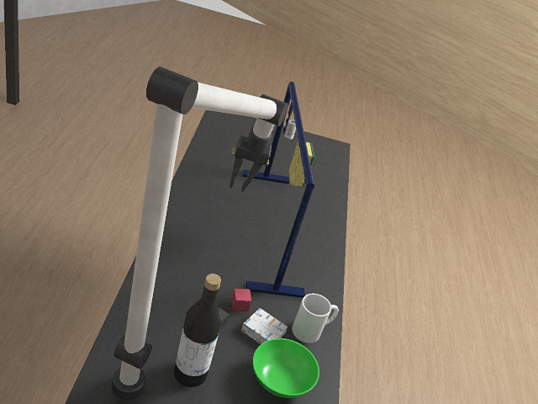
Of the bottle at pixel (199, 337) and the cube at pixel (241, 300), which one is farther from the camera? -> the cube
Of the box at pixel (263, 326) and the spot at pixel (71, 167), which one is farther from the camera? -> the spot at pixel (71, 167)
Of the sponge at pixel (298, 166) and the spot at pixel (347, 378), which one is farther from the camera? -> the spot at pixel (347, 378)
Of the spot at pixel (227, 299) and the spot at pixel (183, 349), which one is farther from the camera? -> the spot at pixel (227, 299)
